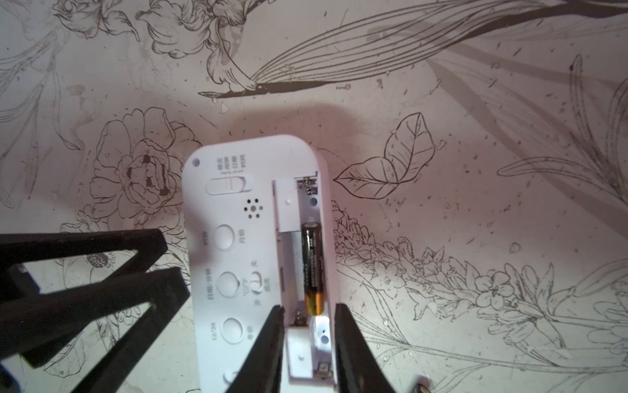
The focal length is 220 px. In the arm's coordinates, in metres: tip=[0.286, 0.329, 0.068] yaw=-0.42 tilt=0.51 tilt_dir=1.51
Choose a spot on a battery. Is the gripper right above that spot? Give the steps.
Battery: at (310, 228)
Going straight down, the gripper lands at: (315, 303)
Offset right in the picture ≈ -0.002 m
Offset up in the picture ≈ 0.035 m
Picture right, in the arm's axes = (cos(yaw), sin(yaw)) = (cos(-0.42), sin(-0.42)) = (0.913, -0.408)
Picture up, in the arm's axes = (-sin(yaw), cos(yaw)) = (0.408, 0.913)
Move = offset right × picture right + offset up × picture up = -0.002 × (0.913, -0.408) + 0.035 × (0.408, 0.913) = (0.012, 0.033) m
Target = tip + move = (0.286, 0.329) + (0.012, 0.033) = (0.298, 0.362) m
Length of the move = √(0.012² + 0.033²) = 0.035 m
Lined up (within 0.02 m)? 0.035 ≥ 0.02, so no
